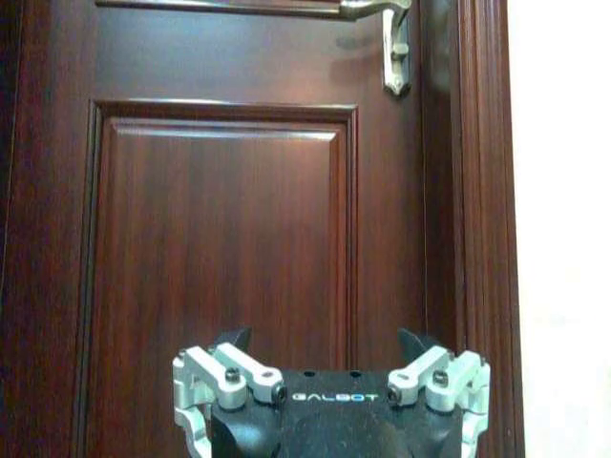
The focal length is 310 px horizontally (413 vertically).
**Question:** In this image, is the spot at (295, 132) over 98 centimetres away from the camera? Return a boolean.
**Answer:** false

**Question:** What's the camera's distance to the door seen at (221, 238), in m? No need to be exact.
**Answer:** 0.50 metres

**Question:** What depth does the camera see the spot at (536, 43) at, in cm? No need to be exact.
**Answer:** 45 centimetres

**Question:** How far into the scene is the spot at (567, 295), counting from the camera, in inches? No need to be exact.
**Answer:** 17 inches

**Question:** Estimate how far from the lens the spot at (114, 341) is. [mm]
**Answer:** 478 millimetres

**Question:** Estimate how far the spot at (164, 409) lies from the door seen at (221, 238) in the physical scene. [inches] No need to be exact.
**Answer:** 8 inches

